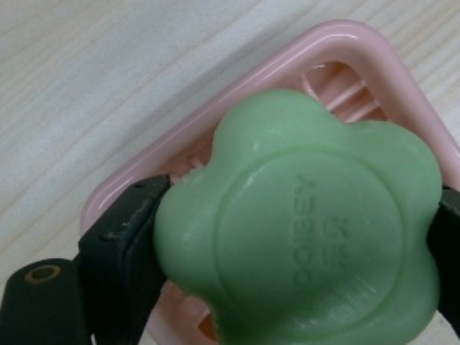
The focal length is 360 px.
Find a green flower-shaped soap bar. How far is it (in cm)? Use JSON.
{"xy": [292, 226], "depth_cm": 7.1}
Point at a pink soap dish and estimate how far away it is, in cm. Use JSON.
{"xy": [341, 66], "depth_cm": 13.2}
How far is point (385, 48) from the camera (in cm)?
11.6
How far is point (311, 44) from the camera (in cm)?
11.6
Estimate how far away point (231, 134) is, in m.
0.072
